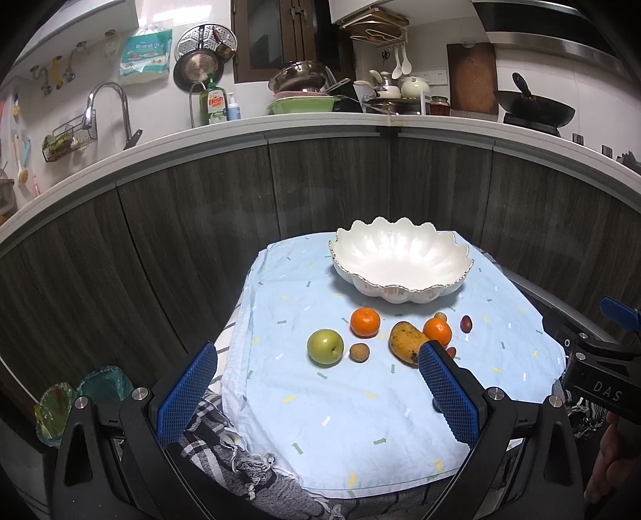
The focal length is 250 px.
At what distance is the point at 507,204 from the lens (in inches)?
18.88

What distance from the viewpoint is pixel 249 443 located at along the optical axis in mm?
195

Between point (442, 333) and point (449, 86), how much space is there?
1.249m

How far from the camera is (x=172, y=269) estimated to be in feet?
1.868

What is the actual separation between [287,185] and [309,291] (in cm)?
33.6

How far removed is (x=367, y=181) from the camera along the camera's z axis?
0.781 metres

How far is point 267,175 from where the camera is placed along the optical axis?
60.2 centimetres

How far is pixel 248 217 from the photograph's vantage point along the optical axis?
2.058 ft

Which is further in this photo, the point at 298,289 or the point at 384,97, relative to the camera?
the point at 384,97

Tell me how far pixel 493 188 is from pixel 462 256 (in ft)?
0.874

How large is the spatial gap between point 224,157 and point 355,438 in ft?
2.006

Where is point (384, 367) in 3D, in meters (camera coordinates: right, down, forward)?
(0.090, 0.128, 0.305)

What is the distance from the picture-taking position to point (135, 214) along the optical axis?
1.504ft

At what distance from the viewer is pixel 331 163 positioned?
2.237 feet

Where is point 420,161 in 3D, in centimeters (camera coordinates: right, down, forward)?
(32.7, -35.3, 67.8)

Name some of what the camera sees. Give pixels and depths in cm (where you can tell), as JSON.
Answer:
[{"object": "light blue cloth", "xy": [345, 400], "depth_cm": 26.7}, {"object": "yellow mango", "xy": [407, 342], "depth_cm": 29.9}, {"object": "sink tap", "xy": [125, 112]}, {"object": "green apple", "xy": [325, 346], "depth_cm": 30.1}, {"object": "checked blanket", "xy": [224, 448], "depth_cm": 16.8}, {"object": "white scalloped bowl", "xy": [401, 262], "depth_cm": 52.2}]

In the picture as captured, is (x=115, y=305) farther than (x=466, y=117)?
No

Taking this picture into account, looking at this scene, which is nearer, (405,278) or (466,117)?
(405,278)
